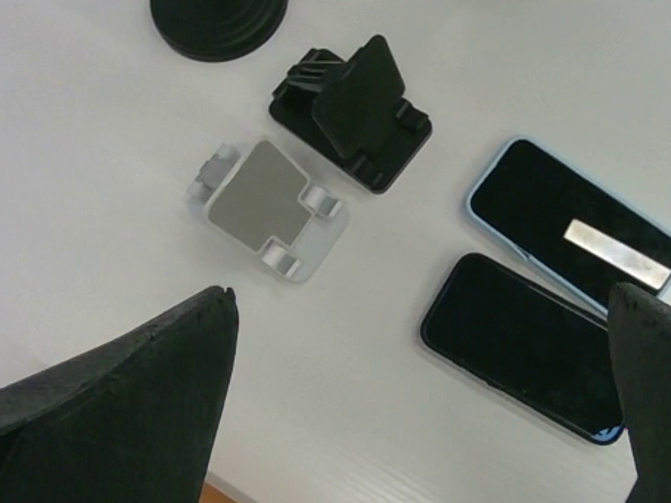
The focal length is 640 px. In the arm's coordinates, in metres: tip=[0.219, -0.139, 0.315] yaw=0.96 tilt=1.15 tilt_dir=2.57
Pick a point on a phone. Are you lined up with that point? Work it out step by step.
Phone: pixel (528, 344)
Where the gripper would land, going straight down: (461, 360)
Gap right in the image ≈ 0.047 m
Gap up in the image ≈ 0.010 m
Image right, in the arm's axes = (cos(yaw), sin(yaw)) = (cos(0.96), sin(0.96)) = (0.574, 0.819)
Image up, in the arm's axes = (-sin(yaw), cos(yaw)) = (-0.819, 0.574)
Move = gap right · image right + gap up · image up = 0.047 · (0.574, 0.819) + 0.010 · (-0.819, 0.574) = (0.019, 0.044) m
Goal = tip + move = (0.219, -0.139) + (0.019, 0.044) = (0.238, -0.095) m
Distance to move = √(0.019² + 0.044²) = 0.048 m
Lined up (within 0.02 m)? 0.048 ≥ 0.02, so no
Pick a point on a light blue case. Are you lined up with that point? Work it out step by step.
Light blue case: pixel (540, 267)
Where the gripper would land, going straight down: (461, 360)
Gap right in the image ≈ 0.057 m
Gap up in the image ≈ 0.063 m
Image right, in the arm's axes = (cos(yaw), sin(yaw)) = (cos(0.96), sin(0.96)) = (0.574, 0.819)
Image up, in the arm's axes = (-sin(yaw), cos(yaw)) = (-0.819, 0.574)
Move = gap right · image right + gap up · image up = 0.057 · (0.574, 0.819) + 0.063 · (-0.819, 0.574) = (-0.019, 0.083) m
Goal = tip + move = (0.219, -0.139) + (-0.019, 0.083) = (0.200, -0.056) m
Distance to move = √((-0.019)² + 0.083²) = 0.085 m
Lined up (within 0.02 m)? 0.085 ≥ 0.02, so no
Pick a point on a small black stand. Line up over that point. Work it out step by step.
Small black stand: pixel (341, 105)
Where the gripper would land, going straight down: (461, 360)
Gap right in the image ≈ -0.070 m
Gap up in the image ≈ 0.155 m
Image right, in the arm's axes = (cos(yaw), sin(yaw)) = (cos(0.96), sin(0.96)) = (0.574, 0.819)
Image up, in the arm's axes = (-sin(yaw), cos(yaw)) = (-0.819, 0.574)
Move = gap right · image right + gap up · image up = -0.070 · (0.574, 0.819) + 0.155 · (-0.819, 0.574) = (-0.167, 0.032) m
Goal = tip + move = (0.219, -0.139) + (-0.167, 0.032) = (0.052, -0.107) m
Distance to move = √((-0.167)² + 0.032²) = 0.170 m
Lined up to begin with (within 0.02 m)? 0.170 ≥ 0.02, so no
